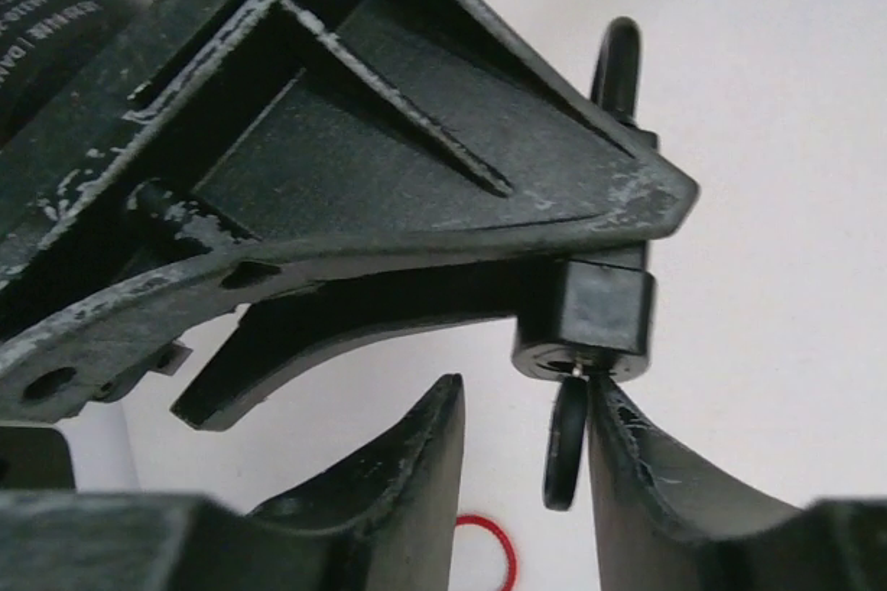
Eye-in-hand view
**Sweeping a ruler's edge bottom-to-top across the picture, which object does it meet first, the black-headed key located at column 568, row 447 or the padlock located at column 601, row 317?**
the black-headed key

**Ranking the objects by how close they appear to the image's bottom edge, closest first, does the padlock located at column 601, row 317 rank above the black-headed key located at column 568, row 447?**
no

